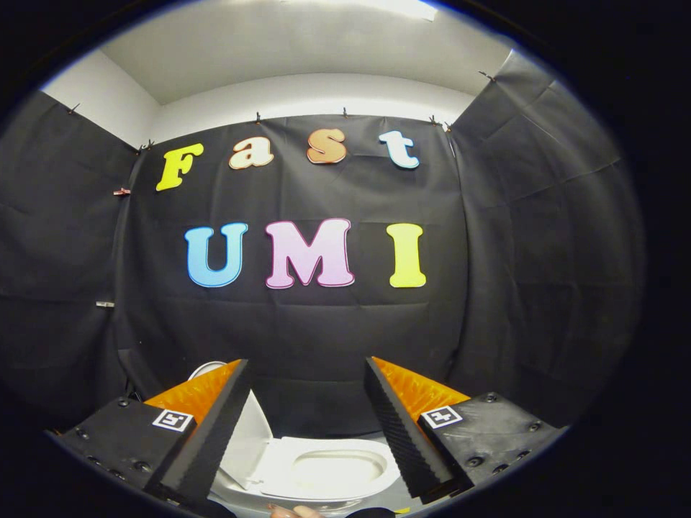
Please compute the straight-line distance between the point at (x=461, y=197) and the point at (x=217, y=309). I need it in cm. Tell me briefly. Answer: Approximately 140.6 cm.
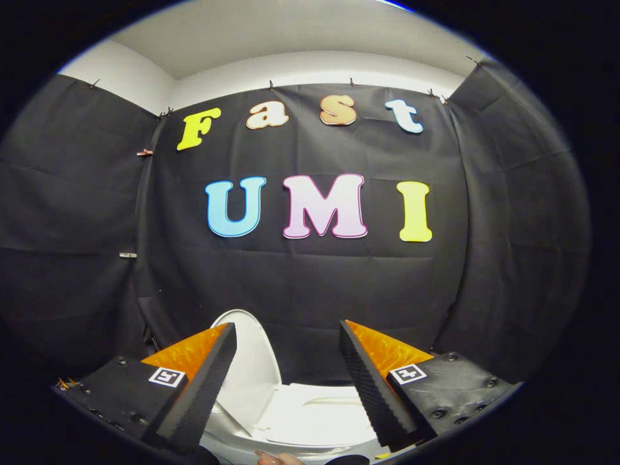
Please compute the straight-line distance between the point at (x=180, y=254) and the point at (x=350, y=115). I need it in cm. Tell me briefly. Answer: Approximately 129.9 cm.
